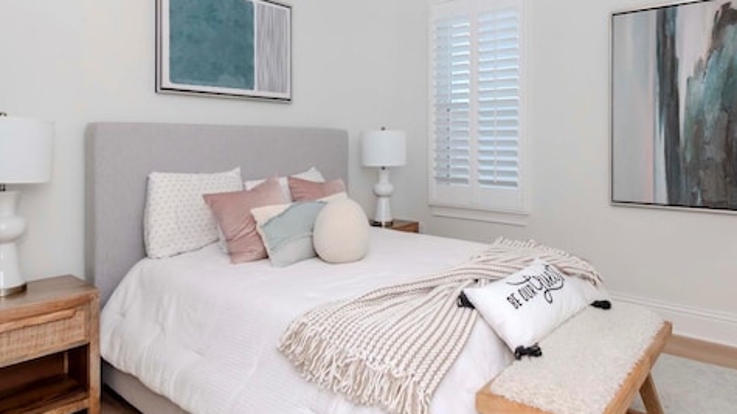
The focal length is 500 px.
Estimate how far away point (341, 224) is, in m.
2.35
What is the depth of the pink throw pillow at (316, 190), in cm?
297.3
